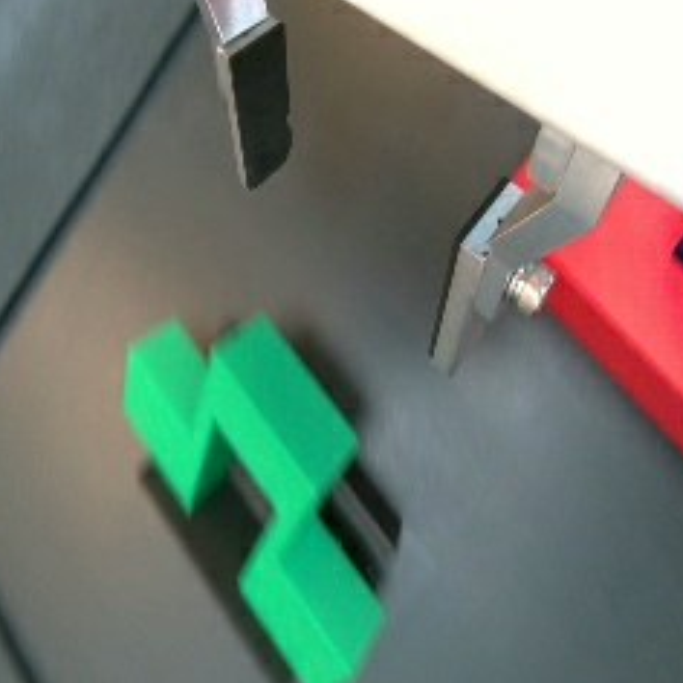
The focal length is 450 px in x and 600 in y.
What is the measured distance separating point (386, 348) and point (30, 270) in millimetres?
256

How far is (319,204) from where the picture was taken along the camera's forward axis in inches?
10.78

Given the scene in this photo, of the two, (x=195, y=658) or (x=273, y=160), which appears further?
(x=195, y=658)

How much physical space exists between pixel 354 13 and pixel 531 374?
19.2cm

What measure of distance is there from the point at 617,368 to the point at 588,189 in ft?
0.55

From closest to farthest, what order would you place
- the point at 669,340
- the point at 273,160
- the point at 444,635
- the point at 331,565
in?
the point at 273,160, the point at 669,340, the point at 331,565, the point at 444,635

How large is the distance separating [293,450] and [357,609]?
79mm

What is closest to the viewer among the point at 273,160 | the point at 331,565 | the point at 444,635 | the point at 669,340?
the point at 273,160

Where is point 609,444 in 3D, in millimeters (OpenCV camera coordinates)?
(139, 40, 238)

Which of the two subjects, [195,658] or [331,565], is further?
[195,658]

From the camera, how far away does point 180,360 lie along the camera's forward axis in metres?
0.24

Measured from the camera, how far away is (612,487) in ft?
0.78

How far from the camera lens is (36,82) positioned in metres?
0.27

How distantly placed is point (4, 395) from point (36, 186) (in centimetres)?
11.4

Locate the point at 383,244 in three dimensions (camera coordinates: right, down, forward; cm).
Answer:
(2.4, -4.3, 26.5)

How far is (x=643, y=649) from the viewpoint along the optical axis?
0.756 feet

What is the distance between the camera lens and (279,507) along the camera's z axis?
0.618ft

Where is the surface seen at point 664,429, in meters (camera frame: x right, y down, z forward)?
(0.161, 0.033, 0.229)

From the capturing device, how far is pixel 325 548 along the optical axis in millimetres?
221

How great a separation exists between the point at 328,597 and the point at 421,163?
0.601 ft

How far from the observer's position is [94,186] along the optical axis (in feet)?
1.00

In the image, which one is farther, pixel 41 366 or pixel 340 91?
pixel 41 366

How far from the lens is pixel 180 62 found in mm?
297
